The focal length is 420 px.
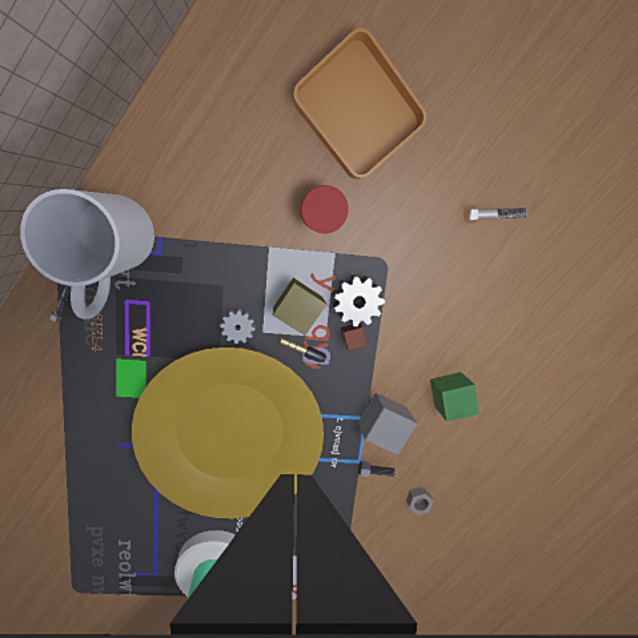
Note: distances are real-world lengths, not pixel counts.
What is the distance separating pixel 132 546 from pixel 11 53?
25.78 inches

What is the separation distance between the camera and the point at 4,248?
33.11 inches

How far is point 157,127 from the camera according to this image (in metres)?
0.378

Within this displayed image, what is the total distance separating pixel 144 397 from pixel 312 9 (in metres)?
0.398

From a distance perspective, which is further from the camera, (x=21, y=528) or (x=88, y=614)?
(x=88, y=614)

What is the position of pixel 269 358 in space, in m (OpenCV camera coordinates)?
(-0.051, 0.041, 0.427)

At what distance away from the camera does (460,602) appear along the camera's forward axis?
55.1 centimetres

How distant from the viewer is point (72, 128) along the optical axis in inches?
30.82

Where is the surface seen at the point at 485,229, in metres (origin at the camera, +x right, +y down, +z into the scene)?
(0.168, -0.091, 0.431)

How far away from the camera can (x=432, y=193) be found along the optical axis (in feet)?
1.368

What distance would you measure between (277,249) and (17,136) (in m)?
0.558

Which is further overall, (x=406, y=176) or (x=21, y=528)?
(x=21, y=528)

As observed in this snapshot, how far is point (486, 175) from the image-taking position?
0.417 metres

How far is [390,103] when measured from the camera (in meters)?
0.390

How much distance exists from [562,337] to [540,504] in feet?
0.699

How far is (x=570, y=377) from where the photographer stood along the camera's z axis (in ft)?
1.582

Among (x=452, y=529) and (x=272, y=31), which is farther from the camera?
(x=452, y=529)
